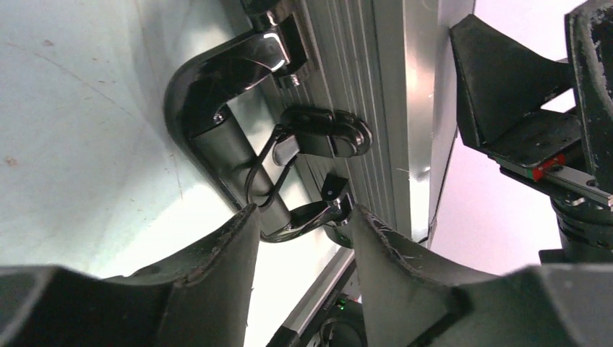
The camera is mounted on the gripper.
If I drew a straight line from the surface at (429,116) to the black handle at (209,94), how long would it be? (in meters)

About 0.100 m.

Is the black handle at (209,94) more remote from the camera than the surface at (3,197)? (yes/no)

Yes.

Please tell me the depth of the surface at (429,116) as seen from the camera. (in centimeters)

About 14.9 cm.

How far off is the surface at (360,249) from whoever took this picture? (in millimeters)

About 120 mm.

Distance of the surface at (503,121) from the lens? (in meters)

About 0.199 m.

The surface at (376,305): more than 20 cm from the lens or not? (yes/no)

No.

